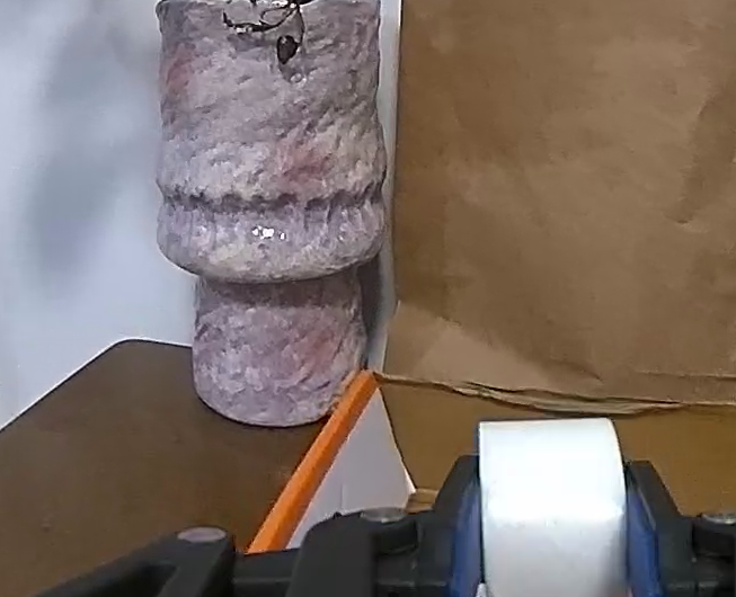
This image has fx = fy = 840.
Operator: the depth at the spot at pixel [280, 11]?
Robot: approx. 39.5 cm
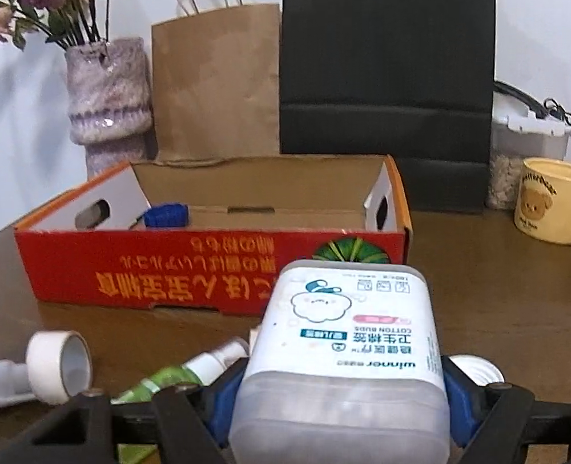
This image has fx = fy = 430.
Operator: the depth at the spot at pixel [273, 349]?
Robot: approx. 11.9 cm
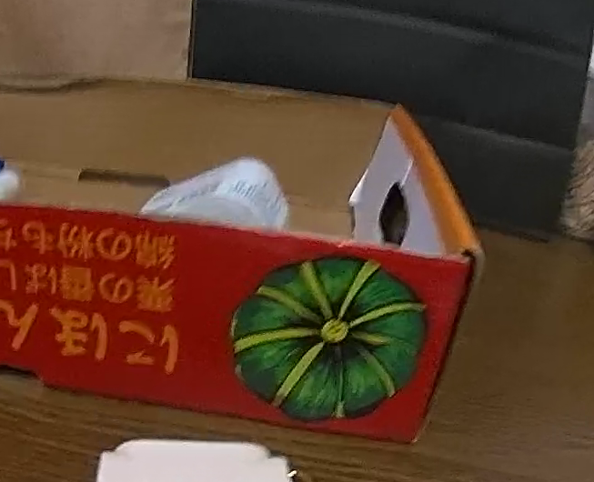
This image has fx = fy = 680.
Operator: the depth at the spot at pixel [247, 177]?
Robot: approx. 26.8 cm
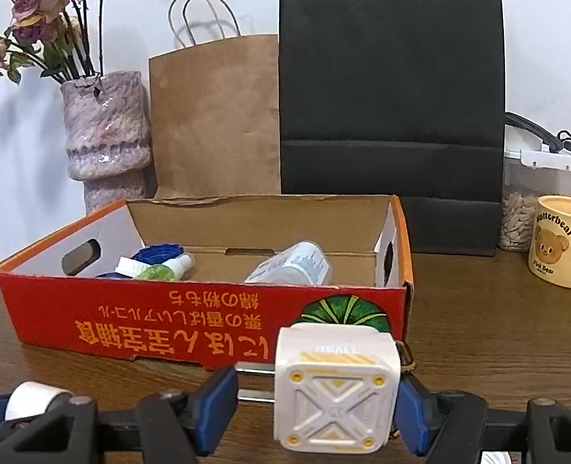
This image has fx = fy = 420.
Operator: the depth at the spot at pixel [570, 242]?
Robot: approx. 34.6 cm
